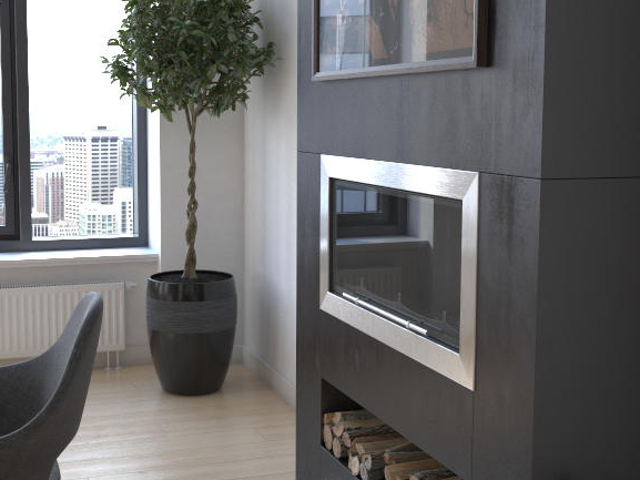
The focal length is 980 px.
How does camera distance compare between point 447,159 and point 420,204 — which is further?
point 420,204

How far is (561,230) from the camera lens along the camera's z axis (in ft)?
6.74

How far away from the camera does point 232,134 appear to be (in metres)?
5.12

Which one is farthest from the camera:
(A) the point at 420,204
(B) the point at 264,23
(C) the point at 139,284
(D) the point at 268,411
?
(C) the point at 139,284

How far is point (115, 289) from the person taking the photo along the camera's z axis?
5.05 m

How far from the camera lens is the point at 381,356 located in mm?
2810

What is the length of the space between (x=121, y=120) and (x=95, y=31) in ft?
1.63

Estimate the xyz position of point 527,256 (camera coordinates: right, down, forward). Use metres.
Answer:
(0.43, 0.03, 2.08)

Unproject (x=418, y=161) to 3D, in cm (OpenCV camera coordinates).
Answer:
(25, -20, 254)

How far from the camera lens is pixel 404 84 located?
260 cm

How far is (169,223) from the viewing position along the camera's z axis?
16.6 ft

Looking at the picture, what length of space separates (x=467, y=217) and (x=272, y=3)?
2613 millimetres

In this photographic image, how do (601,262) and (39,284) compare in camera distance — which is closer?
(601,262)

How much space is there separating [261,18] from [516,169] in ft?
9.61

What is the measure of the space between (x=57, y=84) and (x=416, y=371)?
3.33 meters

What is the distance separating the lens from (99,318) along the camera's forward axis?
2.29 m

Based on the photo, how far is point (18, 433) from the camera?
206cm

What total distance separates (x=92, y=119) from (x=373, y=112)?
2.90 m

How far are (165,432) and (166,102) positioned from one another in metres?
1.47

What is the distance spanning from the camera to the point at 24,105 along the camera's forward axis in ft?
16.6

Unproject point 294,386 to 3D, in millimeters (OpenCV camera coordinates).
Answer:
(-117, 666, 4500)

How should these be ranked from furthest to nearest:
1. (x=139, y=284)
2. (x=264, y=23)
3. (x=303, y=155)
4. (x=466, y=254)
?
(x=139, y=284) > (x=264, y=23) > (x=303, y=155) > (x=466, y=254)
